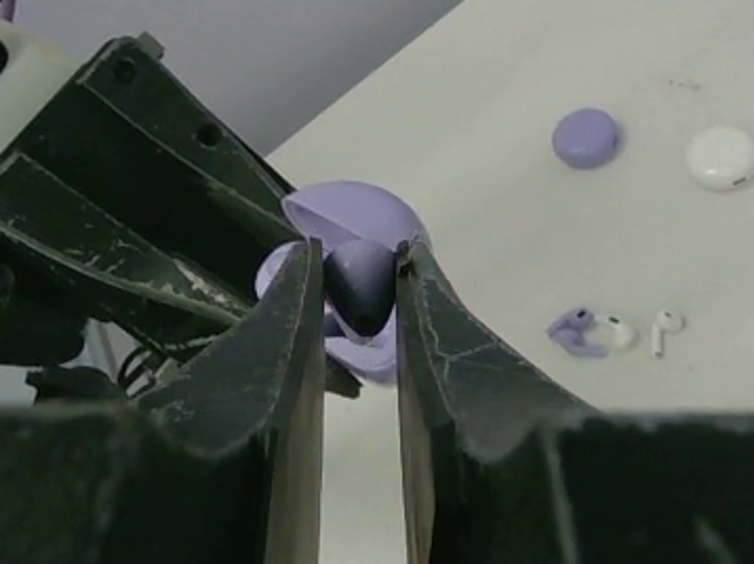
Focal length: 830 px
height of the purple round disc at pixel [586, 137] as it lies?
0.8 in

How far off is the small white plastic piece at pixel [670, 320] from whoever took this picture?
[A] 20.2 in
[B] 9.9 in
[A]

